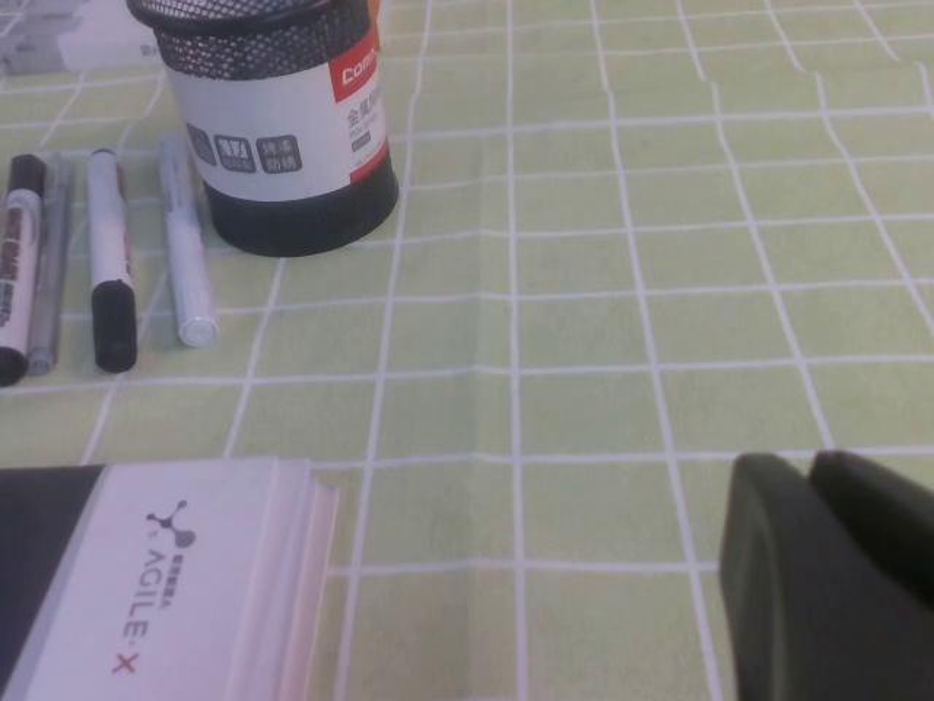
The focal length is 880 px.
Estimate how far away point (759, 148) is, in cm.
38.8
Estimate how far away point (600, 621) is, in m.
0.234
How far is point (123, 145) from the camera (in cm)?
44.0
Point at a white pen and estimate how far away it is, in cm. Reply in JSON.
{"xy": [187, 250], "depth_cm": 35.4}
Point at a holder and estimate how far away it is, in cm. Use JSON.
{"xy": [279, 126], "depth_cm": 32.6}
